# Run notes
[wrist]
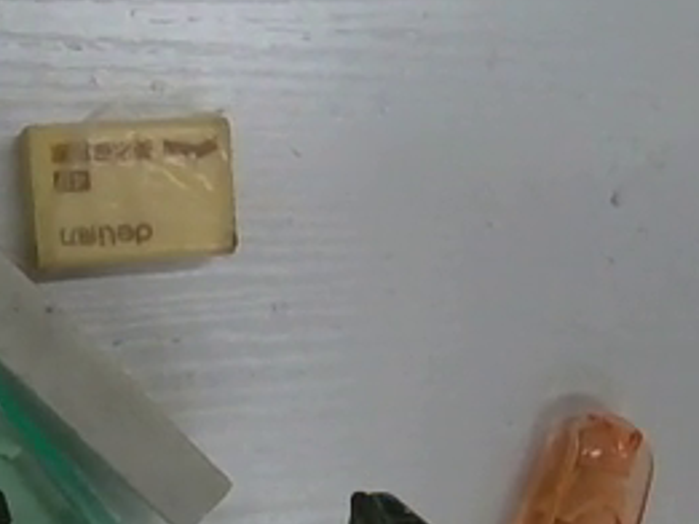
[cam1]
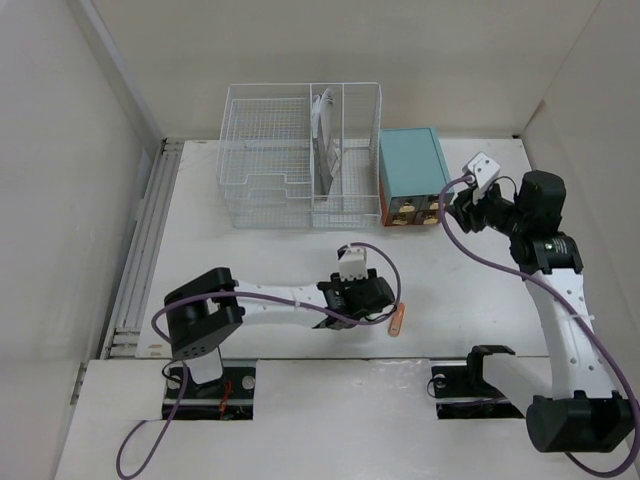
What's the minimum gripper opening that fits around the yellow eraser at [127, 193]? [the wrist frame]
2.3 cm

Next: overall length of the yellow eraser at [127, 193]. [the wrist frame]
3.3 cm

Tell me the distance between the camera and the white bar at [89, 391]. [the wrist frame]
16.0 cm

